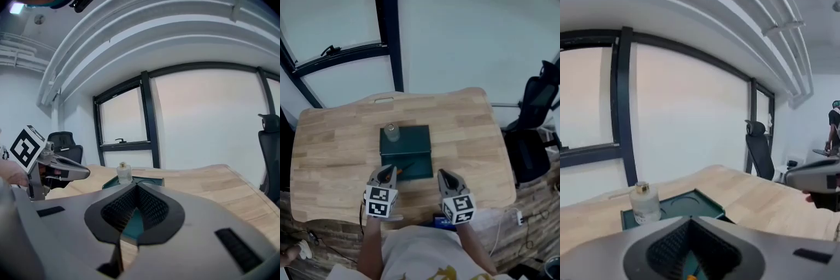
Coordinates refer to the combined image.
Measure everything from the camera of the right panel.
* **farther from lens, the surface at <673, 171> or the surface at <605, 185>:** the surface at <673, 171>
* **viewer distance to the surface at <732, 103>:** 146.6 cm
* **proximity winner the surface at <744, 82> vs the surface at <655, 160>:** the surface at <655, 160>
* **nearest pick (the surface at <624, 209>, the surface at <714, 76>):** the surface at <624, 209>
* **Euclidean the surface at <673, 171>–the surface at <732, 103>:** 108.7 cm
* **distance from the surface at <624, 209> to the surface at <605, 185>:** 49.7 cm
